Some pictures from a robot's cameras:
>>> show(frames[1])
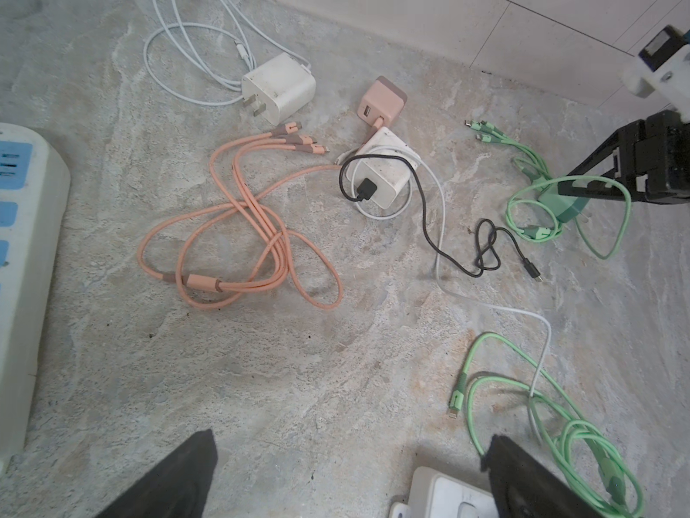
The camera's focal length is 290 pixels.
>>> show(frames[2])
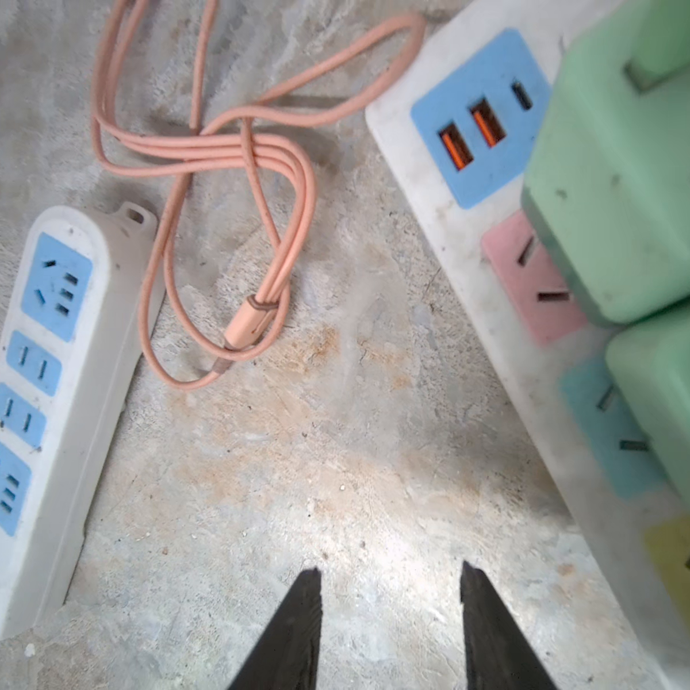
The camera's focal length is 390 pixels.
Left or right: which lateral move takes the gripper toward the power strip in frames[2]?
left
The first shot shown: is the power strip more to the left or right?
left
